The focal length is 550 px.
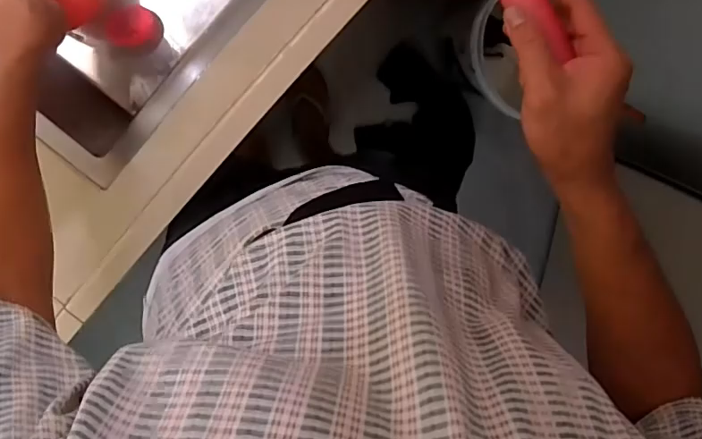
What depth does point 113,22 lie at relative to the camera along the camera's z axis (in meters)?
0.640

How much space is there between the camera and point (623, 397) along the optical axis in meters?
0.368

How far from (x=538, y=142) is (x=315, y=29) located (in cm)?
28.1

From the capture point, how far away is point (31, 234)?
1.196 ft

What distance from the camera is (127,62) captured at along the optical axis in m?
0.681

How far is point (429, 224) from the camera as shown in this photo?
0.382m

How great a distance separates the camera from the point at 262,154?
122.1cm

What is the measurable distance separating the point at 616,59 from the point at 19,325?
0.405 meters

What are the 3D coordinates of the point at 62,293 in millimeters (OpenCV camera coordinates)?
(-326, 85, 562)

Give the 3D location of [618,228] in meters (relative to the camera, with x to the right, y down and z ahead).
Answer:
(0.185, 0.004, 0.345)

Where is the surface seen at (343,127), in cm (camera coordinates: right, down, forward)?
(-1.5, -22.5, 135.3)

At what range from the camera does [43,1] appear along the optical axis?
0.436 meters

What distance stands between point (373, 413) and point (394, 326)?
0.188 ft

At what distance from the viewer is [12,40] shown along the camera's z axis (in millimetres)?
413

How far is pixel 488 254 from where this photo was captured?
41.0cm

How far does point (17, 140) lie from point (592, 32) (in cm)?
43.5
